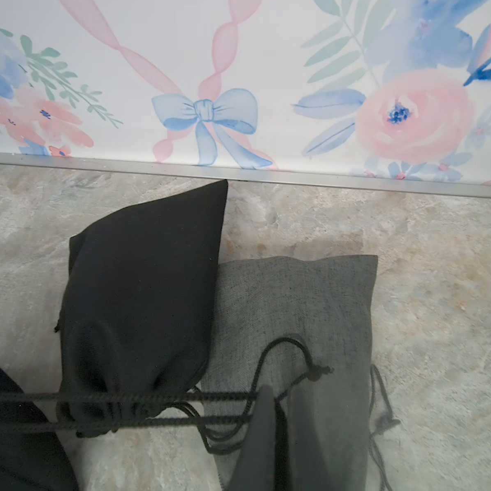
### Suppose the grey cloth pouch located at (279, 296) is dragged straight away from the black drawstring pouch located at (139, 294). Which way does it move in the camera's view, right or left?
Right

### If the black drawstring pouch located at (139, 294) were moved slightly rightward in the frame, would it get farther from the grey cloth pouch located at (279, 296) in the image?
No

